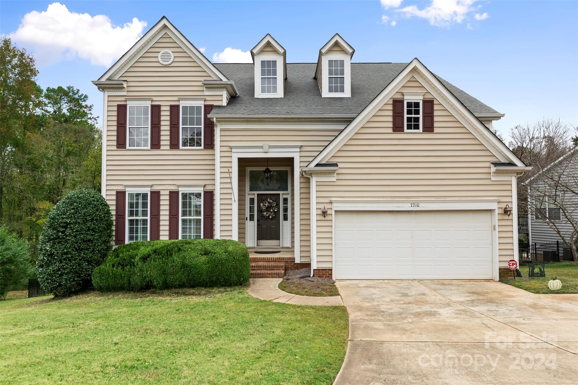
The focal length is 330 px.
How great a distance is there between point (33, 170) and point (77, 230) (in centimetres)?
2058

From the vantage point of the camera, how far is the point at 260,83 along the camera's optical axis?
44.2ft

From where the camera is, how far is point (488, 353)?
4.90 meters

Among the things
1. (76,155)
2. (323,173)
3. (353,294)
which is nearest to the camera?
(353,294)

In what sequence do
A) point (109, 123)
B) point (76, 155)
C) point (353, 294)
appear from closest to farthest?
point (353, 294) → point (109, 123) → point (76, 155)

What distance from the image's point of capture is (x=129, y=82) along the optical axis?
12461 mm

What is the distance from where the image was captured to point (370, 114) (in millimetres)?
10531

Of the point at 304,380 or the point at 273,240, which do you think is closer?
the point at 304,380

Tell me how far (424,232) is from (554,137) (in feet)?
52.6

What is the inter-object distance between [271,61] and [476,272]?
10.7 metres

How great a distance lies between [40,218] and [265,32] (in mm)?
22029

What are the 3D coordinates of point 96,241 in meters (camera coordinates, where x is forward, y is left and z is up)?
(10.63, 6.12, -1.56)

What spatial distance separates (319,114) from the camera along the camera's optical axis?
12047 mm

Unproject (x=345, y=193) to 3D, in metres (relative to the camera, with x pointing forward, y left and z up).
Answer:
(10.52, -1.77, -0.04)

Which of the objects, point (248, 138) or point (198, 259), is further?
point (248, 138)

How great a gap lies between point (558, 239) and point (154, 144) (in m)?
24.6

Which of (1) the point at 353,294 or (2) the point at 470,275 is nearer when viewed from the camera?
(1) the point at 353,294

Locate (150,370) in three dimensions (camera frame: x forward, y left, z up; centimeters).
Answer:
(436, 182, -232)

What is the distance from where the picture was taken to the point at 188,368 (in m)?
4.39

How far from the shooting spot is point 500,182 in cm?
1048

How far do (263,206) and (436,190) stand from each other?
6.44 meters

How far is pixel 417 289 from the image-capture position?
927cm

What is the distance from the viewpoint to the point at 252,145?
1209 centimetres
